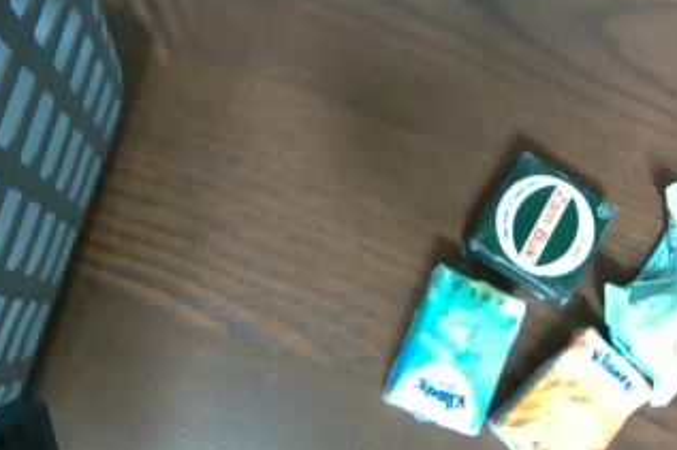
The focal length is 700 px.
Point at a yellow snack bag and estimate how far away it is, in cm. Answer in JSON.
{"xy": [558, 425], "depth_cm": 35.1}
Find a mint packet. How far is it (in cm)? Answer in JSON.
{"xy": [663, 312], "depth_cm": 36.3}
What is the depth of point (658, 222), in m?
0.41
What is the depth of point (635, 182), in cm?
41.8
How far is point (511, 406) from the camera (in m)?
0.36
